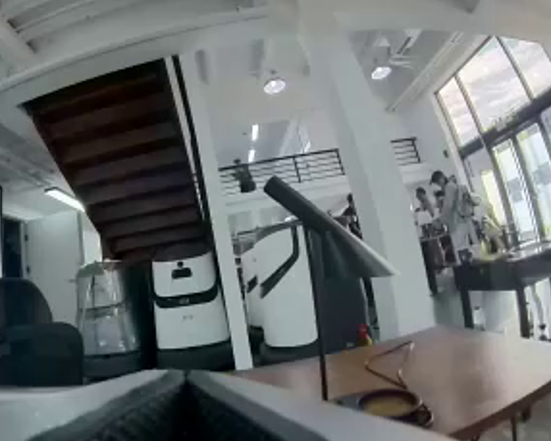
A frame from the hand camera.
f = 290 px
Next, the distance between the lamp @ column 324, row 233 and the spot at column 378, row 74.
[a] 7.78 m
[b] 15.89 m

a

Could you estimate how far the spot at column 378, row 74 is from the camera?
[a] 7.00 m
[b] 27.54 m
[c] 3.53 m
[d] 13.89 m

a

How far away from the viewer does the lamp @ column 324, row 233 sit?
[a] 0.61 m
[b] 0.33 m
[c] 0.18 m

a

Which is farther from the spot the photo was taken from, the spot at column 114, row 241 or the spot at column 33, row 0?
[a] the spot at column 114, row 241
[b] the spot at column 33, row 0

a

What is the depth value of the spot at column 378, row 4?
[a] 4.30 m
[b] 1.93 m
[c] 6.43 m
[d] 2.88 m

b

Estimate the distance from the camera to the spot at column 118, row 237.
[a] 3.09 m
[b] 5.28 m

a

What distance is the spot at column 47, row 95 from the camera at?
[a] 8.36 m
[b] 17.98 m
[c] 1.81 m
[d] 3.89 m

c

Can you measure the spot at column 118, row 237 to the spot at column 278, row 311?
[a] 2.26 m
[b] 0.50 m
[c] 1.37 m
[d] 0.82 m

a

